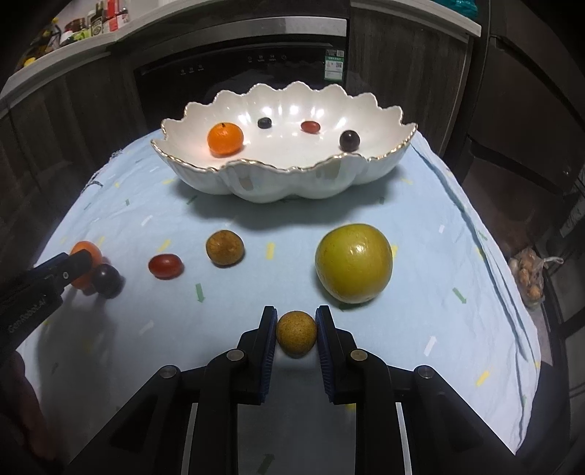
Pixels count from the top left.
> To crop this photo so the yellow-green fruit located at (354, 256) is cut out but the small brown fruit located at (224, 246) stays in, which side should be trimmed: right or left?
right
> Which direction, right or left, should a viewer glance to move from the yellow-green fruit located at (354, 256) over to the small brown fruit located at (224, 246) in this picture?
left
